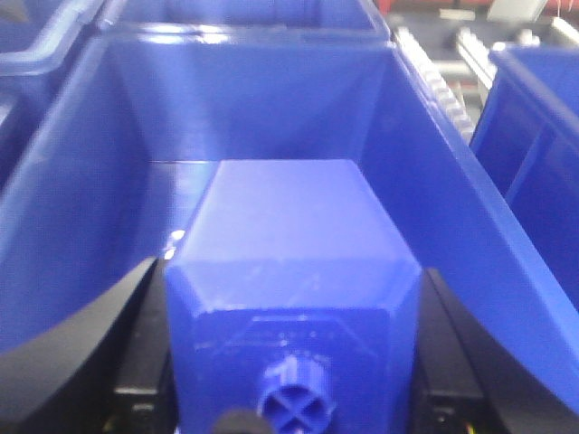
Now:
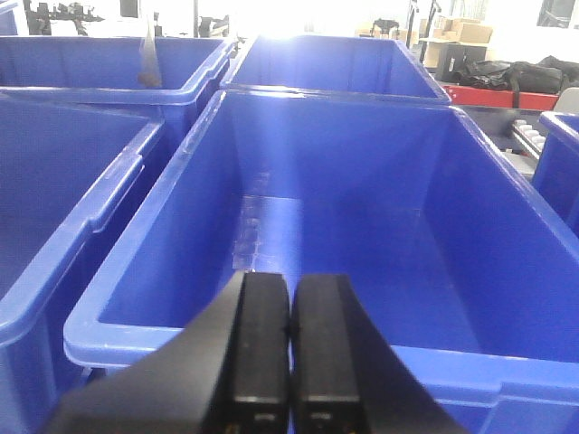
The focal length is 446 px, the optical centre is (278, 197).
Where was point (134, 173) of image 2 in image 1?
out of view
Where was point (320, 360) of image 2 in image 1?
on the gripper
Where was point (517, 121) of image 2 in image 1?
[462, 29]
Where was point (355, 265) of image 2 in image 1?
hidden
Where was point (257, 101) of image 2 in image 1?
[151, 50]
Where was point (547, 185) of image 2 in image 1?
[493, 137]
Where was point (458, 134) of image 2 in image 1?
[397, 82]
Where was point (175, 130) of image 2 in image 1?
[38, 107]
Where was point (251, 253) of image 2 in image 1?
[163, 245]
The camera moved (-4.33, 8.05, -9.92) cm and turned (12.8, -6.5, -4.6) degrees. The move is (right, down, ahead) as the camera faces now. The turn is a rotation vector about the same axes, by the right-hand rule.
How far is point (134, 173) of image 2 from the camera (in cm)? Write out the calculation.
Same point in image 1: out of view, so can't triangulate
Estimated depth ≈ 42.9 cm
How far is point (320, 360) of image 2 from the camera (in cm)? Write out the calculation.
Same point in image 1: it moves with the camera, so can't triangulate
Estimated depth ≈ 8.3 cm
